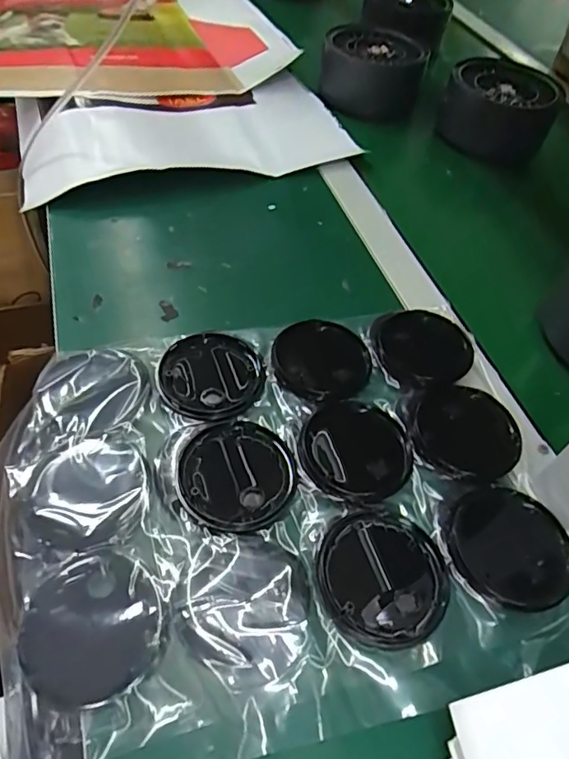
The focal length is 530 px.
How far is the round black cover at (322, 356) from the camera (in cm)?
40.8
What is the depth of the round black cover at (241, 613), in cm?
29.4
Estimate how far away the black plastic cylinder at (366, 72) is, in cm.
72.8
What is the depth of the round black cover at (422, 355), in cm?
42.3
